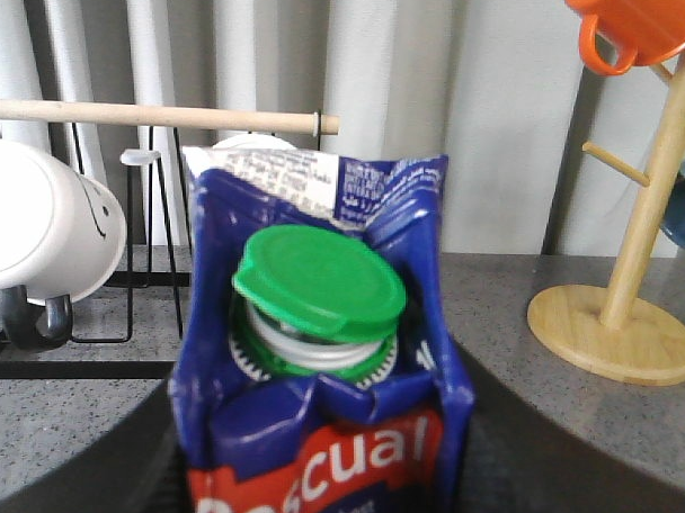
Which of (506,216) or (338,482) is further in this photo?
(506,216)

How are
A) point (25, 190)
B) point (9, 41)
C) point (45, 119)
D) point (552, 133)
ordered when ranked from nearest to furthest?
1. point (25, 190)
2. point (45, 119)
3. point (9, 41)
4. point (552, 133)

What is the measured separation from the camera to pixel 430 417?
0.295ft

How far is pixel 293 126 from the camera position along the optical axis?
0.369 meters

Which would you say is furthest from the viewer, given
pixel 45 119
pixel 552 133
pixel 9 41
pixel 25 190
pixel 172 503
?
pixel 552 133

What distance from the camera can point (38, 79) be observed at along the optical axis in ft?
1.601

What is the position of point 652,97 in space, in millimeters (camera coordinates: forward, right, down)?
(536, 300, -155)

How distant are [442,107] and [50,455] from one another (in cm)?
45.3

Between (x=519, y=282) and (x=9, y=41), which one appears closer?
(x=9, y=41)

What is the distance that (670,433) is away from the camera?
0.380 meters

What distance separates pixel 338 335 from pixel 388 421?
1.6 centimetres

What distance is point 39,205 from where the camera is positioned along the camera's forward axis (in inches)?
11.85

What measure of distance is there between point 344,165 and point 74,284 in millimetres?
296

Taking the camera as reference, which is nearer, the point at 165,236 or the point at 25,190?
the point at 25,190

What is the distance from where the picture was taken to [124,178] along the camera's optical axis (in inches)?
21.50

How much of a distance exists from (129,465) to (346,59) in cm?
47.9

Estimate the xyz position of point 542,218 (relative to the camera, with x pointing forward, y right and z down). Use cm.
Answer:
(58.7, 21.1, -4.0)

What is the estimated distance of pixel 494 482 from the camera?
0.076m

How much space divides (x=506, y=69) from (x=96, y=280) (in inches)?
15.78

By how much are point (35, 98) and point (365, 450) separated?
1.696 feet

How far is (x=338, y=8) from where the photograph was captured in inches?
19.35

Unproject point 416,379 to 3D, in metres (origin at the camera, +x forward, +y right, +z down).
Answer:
(0.087, 0.011, 0.019)

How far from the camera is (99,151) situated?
0.516 m
